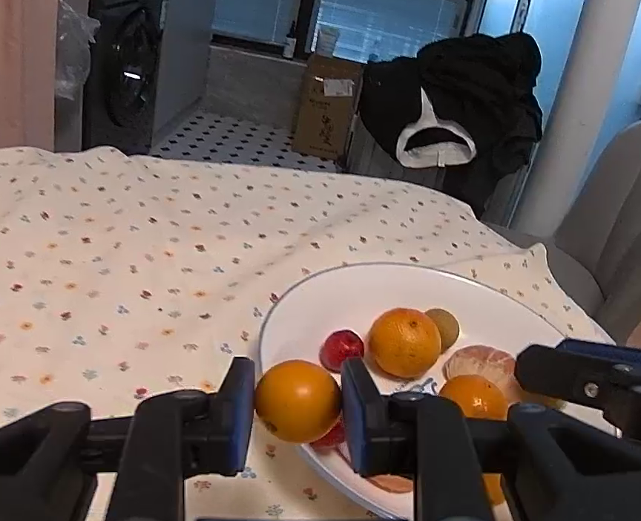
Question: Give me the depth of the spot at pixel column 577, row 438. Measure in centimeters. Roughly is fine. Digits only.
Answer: 9

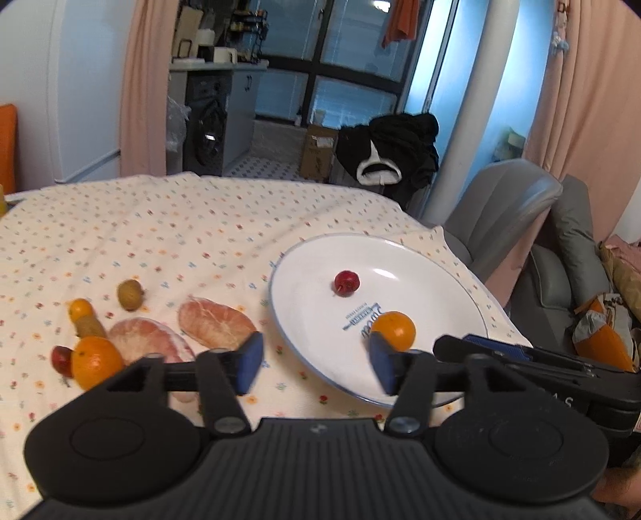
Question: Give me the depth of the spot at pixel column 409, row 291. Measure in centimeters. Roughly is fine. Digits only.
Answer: 32

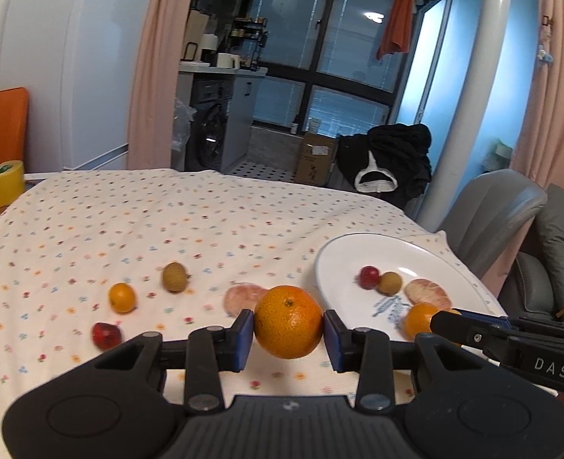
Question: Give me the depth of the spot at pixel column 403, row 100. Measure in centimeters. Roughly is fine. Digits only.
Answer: 220

